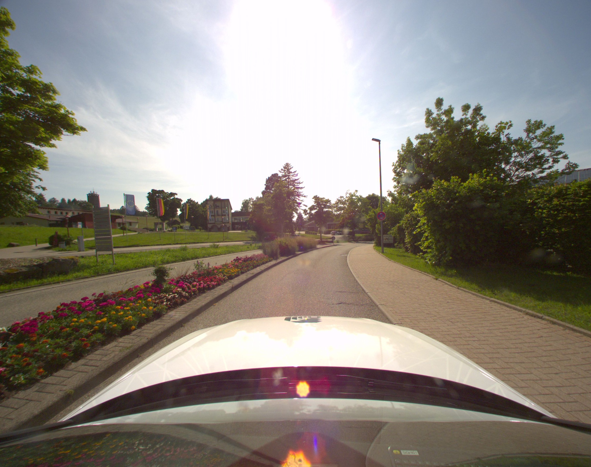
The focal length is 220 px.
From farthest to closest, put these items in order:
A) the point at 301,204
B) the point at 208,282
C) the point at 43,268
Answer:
the point at 301,204 > the point at 43,268 > the point at 208,282

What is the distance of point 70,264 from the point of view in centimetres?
839

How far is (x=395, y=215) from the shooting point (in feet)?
74.1

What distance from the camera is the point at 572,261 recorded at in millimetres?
5696

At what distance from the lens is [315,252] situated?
19529 millimetres

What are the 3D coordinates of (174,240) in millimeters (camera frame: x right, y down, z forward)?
(-22646, 1532, 39920)

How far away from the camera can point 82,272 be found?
28.6 feet

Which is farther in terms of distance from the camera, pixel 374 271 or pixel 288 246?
pixel 288 246

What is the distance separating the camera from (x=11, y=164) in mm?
8310

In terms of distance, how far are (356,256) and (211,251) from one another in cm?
1132

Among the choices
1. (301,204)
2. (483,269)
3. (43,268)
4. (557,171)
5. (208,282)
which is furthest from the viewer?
(301,204)

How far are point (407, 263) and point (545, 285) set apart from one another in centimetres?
444

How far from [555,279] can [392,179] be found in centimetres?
932

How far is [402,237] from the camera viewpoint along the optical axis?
15.1 meters

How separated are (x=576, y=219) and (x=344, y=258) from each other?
978 centimetres

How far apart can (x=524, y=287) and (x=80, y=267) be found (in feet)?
49.4

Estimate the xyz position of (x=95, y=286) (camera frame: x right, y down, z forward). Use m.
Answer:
(-6.70, 1.75, 7.26)

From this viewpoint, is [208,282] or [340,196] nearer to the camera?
[208,282]

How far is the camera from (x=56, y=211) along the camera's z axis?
215 feet

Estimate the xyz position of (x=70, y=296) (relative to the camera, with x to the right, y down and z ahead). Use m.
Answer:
(-6.25, 1.72, 6.03)

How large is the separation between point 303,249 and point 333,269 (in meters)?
9.86

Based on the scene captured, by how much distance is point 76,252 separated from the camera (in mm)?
22884

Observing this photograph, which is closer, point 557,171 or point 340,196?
point 557,171
